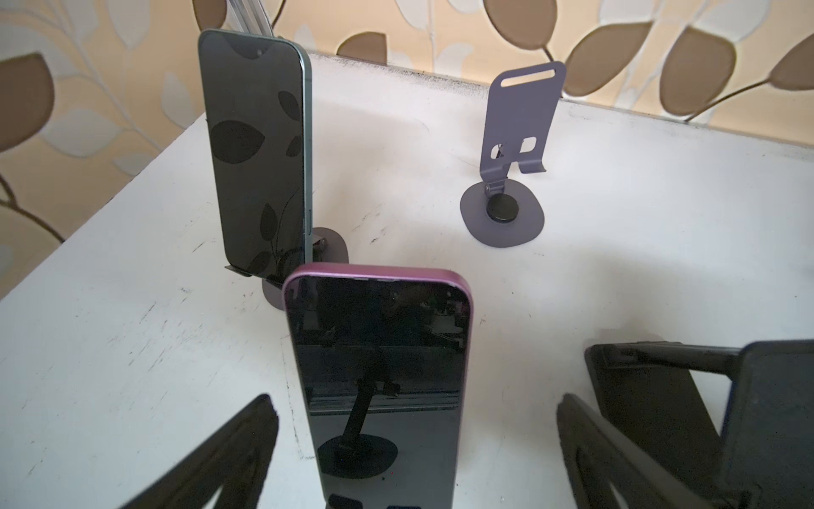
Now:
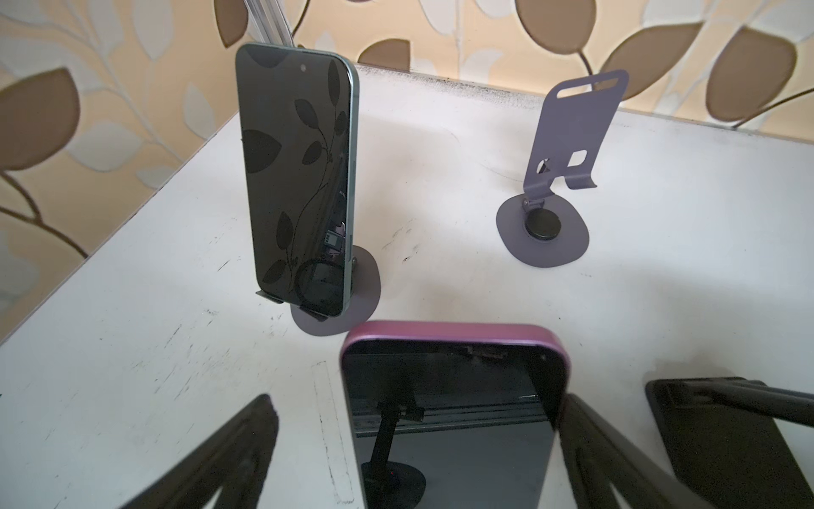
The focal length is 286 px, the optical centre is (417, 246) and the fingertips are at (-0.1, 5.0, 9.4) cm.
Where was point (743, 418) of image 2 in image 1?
[663, 372]
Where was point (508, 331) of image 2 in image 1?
[422, 271]
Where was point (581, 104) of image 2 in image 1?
[525, 93]
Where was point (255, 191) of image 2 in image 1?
[220, 169]
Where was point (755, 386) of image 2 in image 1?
[670, 343]
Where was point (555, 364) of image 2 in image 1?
[461, 302]
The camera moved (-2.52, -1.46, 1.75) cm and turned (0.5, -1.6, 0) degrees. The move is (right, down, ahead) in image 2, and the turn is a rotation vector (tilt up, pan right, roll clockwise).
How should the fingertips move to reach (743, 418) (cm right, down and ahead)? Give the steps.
Match in image 1: (663, 372)
Lens distortion: small
Without the rotation = (663, 372) rotated by (-0.5, 1.6, 0) degrees = (678, 378)
Disparity in x = 678 - 743 = -65 px
Pixels from centre = 678 - 417 = 261 px
Depth = (focal length × move right - pixels from centre × move ahead) / disparity = (286 × (-2.52) - 261 × 1.75) / (-65) = (-720.72 - 456.75) / (-65) = -1177.47 / (-65) = 18.1 cm
Right of the camera ≈ 20.7 cm
Down from the camera ≈ 10.2 cm
From the fingertips = (right, down, depth) - fingertips = (20.7, 10.2, 18.1) - (-0.1, 5.0, 9.4) = (20.8, 5.2, 8.7) cm
Would closing now pinch that exact spot? no
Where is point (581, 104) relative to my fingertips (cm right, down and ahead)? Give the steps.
Match in image 1: (525, 93)
Lens distortion: small
Without the rotation = (525, 93) rotated by (-0.5, 1.6, 0) degrees = (534, 95)
Disparity in x = 534 - 581 = -47 px
Pixels from centre = 534 - 417 = 117 px
Depth = (focal length × move right - pixels from centre × move ahead) / disparity = (286 × (-2.52) - 117 × 1.75) / (-47) = (-720.72 - 204.75) / (-47) = -925.47 / (-47) = 19.7 cm
Right of the camera ≈ 11.3 cm
Down from the camera ≈ -9.2 cm
From the fingertips = (right, down, depth) - fingertips = (11.3, -9.2, 19.7) - (-0.1, 5.0, 9.4) = (11.4, -14.2, 10.3) cm
Would closing now pinch that exact spot? no
